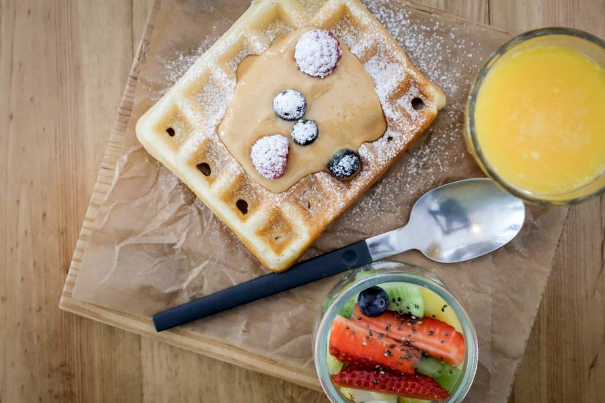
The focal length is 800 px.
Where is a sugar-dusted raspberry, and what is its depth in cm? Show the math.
Location: (318, 52)
Edges: (309, 75), (326, 30)
Apparent size = sqrt((326 - 309)**2 + (75 - 30)**2) = 48 px
True size ~ 2.3 cm
Depth = focal length * true size / apparent size = 800 * 2.3 / 48 = 38.3 cm
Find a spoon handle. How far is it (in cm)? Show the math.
Location: (266, 286)
Edges: (153, 322), (369, 252)
Apparent size = sqrt((369 - 153)**2 + (322 - 252)**2) = 227 px
True size ~ 11.5 cm
Depth = focal length * true size / apparent size = 800 * 11.5 / 227 = 40.5 cm
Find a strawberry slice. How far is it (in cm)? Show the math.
Location: (391, 383)
Edges: (332, 375), (449, 393)
Apparent size = sqrt((449 - 332)**2 + (393 - 375)**2) = 118 px
True size ~ 5.1 cm
Depth = focal length * true size / apparent size = 800 * 5.1 / 118 = 34.6 cm
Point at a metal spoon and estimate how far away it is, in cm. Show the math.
Location: (425, 230)
Edges: (153, 321), (522, 202)
Apparent size = sqrt((522 - 153)**2 + (321 - 202)**2) = 388 px
True size ~ 19.7 cm
Depth = focal length * true size / apparent size = 800 * 19.7 / 388 = 40.6 cm
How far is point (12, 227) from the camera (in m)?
0.430
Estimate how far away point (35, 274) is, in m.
0.431
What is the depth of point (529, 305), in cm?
41.3
